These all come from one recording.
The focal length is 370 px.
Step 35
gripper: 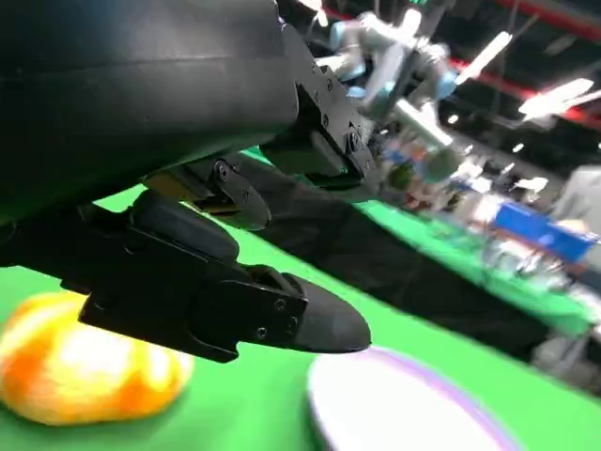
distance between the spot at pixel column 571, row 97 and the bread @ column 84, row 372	6124 millimetres
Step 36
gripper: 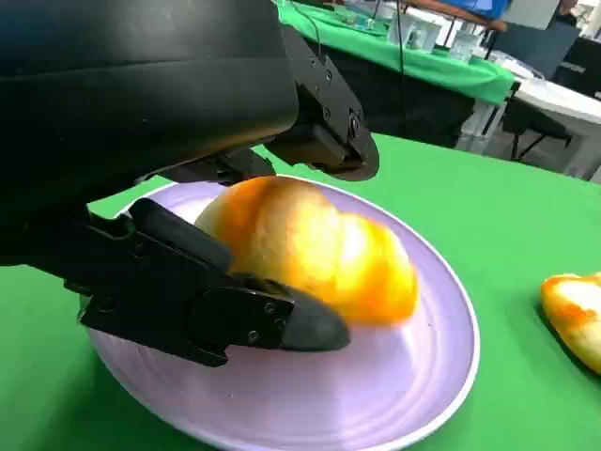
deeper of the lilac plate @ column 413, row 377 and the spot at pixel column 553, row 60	the spot at pixel column 553, row 60
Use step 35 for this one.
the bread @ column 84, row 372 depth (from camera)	189 millimetres
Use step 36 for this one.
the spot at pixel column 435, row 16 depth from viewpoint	852 millimetres
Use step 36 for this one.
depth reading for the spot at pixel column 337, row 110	129 millimetres
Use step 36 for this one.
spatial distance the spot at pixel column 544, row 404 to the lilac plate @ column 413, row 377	73 millimetres
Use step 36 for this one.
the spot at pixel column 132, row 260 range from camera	81 millimetres
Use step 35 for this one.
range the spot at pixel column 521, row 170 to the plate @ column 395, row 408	6146 millimetres
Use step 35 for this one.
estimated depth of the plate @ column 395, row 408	331 millimetres
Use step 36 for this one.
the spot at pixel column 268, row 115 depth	82 millimetres
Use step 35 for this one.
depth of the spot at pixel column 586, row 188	1396 millimetres
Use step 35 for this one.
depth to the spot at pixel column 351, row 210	983 millimetres
